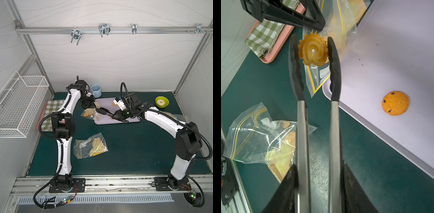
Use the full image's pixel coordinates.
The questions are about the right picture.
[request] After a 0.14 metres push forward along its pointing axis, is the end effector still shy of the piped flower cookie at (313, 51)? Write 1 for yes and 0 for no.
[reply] 0
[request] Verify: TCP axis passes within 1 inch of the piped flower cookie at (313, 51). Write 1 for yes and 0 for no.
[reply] 0
